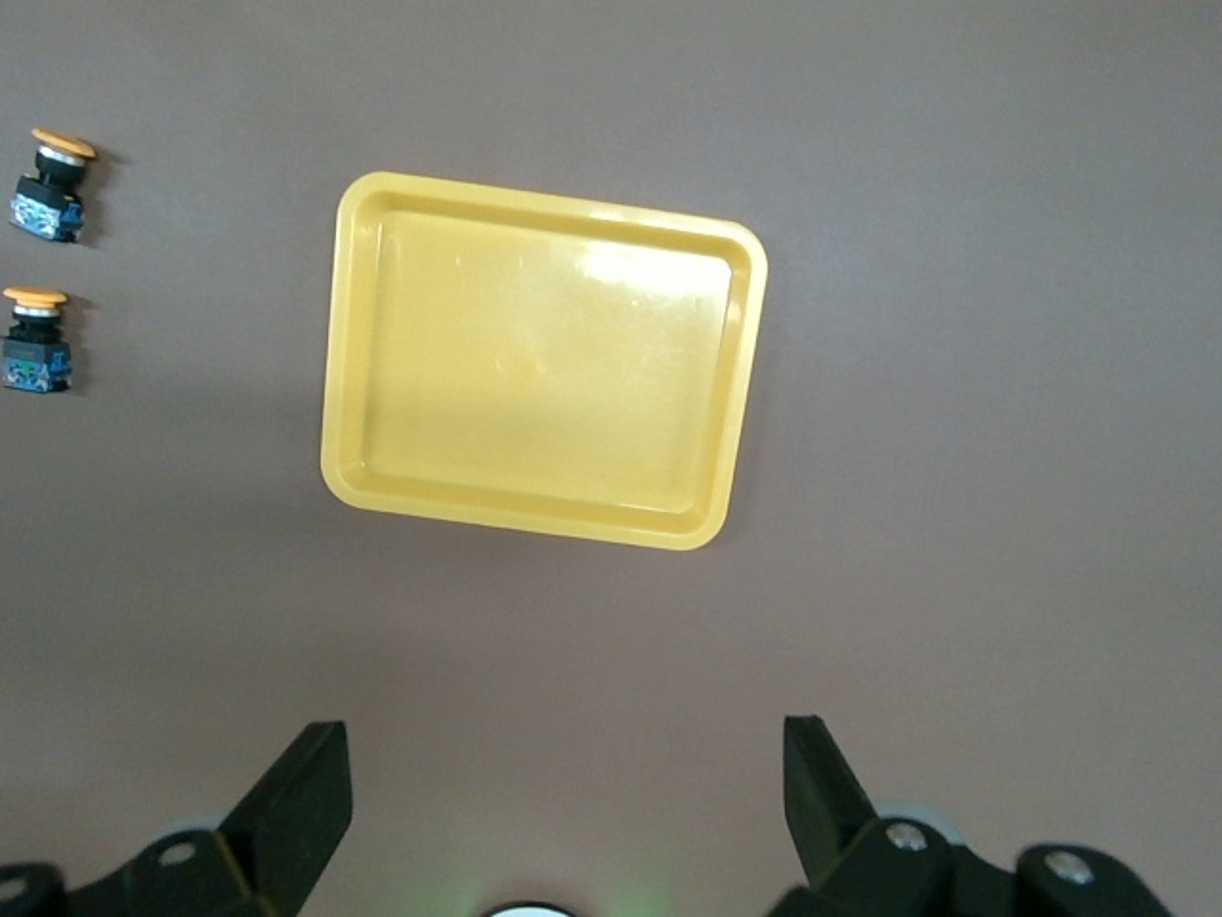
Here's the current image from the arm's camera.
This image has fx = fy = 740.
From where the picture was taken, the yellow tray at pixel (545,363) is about 0.61 m away.
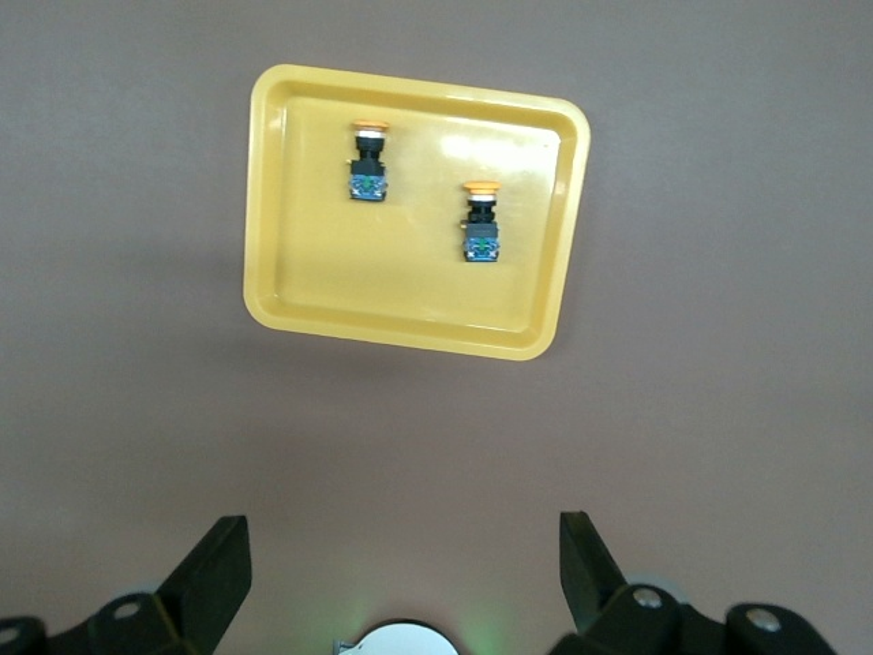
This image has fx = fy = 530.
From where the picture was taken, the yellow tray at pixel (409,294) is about 0.58 m away.
